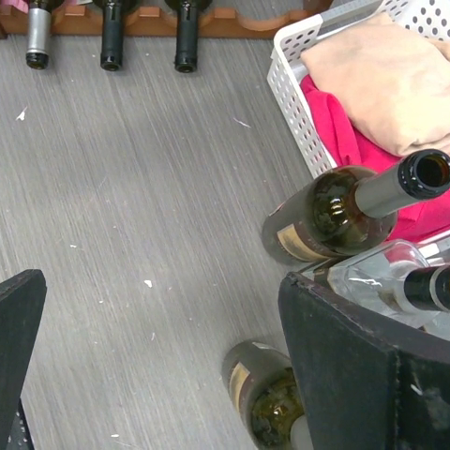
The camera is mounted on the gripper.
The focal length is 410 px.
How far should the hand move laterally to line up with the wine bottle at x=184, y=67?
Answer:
1.1 in to the right
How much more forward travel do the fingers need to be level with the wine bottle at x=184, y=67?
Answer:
16.1 in
